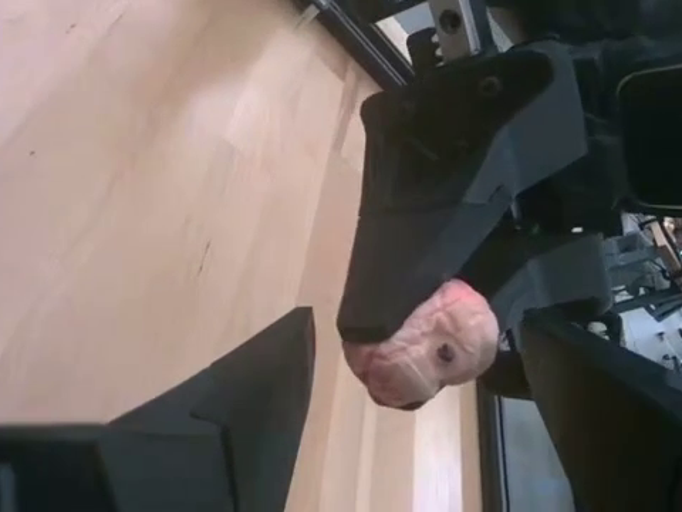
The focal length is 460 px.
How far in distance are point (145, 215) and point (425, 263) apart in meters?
0.222

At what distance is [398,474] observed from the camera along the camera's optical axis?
362mm

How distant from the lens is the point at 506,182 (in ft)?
0.396

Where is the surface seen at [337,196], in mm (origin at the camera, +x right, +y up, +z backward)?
(-2, 54, -422)

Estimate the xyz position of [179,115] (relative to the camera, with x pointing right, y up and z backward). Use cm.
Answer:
(-11.0, 9.6, -32.0)

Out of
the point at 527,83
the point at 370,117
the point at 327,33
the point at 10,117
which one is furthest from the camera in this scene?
the point at 327,33

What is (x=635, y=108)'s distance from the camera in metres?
0.139

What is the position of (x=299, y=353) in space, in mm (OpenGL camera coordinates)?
(-9, -21, -99)

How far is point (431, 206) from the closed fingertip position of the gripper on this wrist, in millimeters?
33

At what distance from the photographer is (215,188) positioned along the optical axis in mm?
322

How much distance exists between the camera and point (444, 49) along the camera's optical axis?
5.65 inches

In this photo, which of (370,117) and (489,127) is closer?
(489,127)

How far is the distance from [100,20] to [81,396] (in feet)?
0.755

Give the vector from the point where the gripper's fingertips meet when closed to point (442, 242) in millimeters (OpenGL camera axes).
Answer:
(8, 21, 0)

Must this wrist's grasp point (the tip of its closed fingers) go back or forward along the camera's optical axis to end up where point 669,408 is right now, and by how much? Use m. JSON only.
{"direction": "back", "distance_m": 0.049}

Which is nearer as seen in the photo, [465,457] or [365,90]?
[465,457]

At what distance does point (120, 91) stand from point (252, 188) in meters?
0.104

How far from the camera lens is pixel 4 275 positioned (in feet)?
0.718

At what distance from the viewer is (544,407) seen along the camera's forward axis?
0.299ft

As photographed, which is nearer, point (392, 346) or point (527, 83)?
point (392, 346)

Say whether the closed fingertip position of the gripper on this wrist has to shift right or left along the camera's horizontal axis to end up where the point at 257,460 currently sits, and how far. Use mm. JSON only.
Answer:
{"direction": "left", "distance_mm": 30}

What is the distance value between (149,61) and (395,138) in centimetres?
24.7

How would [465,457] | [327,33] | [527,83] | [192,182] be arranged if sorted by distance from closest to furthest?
[527,83], [192,182], [465,457], [327,33]

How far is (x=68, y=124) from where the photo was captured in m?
0.262

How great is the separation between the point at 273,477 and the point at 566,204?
12.9 cm

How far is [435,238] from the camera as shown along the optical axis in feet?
0.358

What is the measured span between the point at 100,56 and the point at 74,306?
0.522ft
